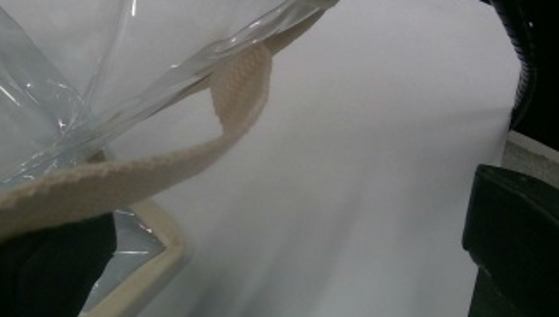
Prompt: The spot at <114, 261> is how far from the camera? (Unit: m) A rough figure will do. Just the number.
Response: 0.16

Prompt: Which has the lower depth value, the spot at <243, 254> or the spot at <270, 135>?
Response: spot at <243, 254>

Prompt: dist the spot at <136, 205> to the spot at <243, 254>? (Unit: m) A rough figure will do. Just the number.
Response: 0.06

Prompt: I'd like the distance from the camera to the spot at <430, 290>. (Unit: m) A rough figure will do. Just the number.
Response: 0.20

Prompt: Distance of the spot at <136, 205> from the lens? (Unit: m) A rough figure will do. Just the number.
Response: 0.18

